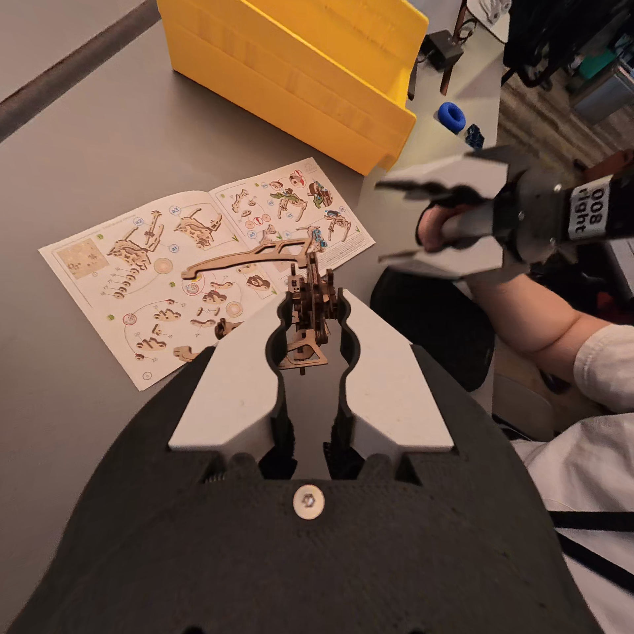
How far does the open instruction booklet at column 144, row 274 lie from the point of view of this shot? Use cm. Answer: 23
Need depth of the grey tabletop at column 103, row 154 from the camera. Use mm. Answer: 252
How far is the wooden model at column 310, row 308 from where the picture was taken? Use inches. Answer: 6
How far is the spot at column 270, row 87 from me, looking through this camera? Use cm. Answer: 30
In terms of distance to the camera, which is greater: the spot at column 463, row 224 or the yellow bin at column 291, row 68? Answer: yellow bin at column 291, row 68
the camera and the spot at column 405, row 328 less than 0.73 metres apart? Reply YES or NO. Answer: YES
